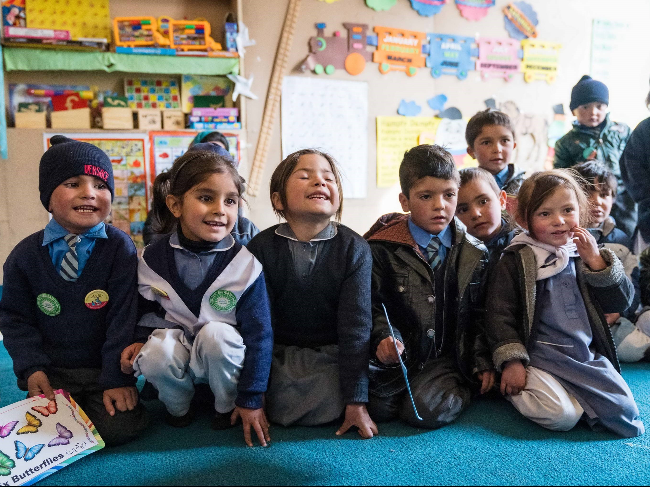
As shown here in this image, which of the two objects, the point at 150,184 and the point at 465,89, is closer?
the point at 150,184

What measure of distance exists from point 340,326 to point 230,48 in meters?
1.96

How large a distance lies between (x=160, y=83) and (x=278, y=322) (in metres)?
1.86

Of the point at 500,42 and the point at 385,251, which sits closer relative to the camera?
the point at 385,251

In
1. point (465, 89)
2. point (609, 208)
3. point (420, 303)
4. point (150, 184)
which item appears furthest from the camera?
point (465, 89)

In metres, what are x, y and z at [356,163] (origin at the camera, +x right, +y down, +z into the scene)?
(0.20, -0.51, 3.06)

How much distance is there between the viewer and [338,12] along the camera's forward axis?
2.91 m

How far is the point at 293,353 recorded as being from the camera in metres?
1.34

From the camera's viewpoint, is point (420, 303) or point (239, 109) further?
point (239, 109)

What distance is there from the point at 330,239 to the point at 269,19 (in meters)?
1.95

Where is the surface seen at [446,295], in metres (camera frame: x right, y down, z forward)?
(0.34, 0.15, 1.37)

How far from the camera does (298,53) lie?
9.42ft

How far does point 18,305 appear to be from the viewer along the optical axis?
1.20 meters

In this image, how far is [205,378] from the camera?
1237 millimetres

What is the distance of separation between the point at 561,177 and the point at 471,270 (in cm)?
37

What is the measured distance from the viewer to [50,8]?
2.45 metres

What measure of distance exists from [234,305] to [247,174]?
1700 millimetres

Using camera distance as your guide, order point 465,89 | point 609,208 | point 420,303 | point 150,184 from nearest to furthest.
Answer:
point 420,303
point 609,208
point 150,184
point 465,89

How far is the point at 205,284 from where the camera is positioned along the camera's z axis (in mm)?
1221

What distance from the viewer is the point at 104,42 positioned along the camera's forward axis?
2.45 meters

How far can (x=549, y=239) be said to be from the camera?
1.38 m

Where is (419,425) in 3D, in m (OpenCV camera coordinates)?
(0.24, 0.47, 1.25)

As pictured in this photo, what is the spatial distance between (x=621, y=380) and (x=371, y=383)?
2.12 ft
